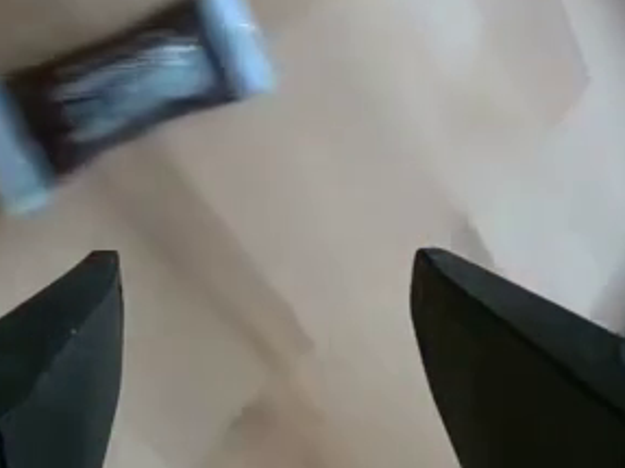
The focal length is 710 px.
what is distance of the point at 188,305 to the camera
Roughly 196 millimeters from the viewpoint.
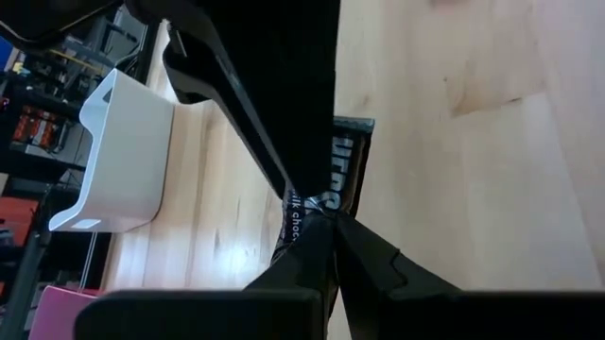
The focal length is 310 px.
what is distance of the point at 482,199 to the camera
Roughly 151 millimeters from the viewpoint.
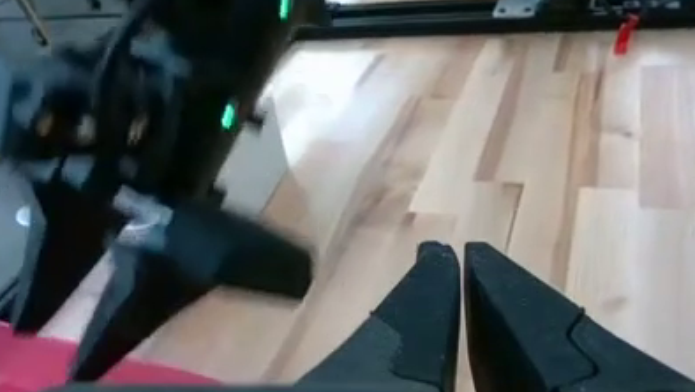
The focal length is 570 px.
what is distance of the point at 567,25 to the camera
Roughly 631 millimeters from the viewpoint.
